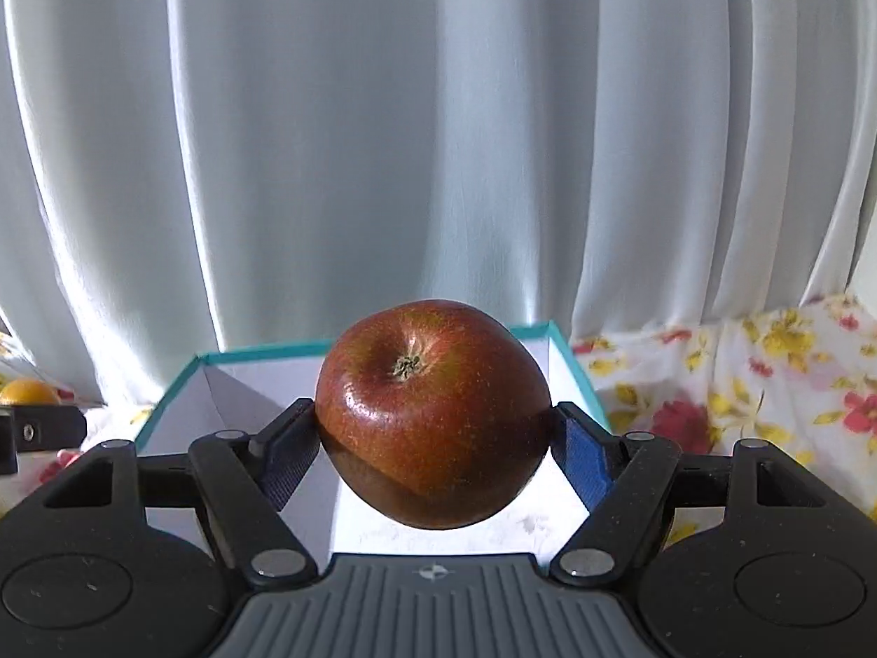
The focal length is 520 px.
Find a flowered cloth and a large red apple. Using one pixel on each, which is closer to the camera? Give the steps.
Flowered cloth: pixel (696, 392), depth: about 42.9 cm
Large red apple: pixel (431, 401), depth: about 11.6 cm
Depths: 11.6 < 42.9
Answer: large red apple
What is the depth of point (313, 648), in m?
0.042
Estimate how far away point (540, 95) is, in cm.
39.4
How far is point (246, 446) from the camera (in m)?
0.101
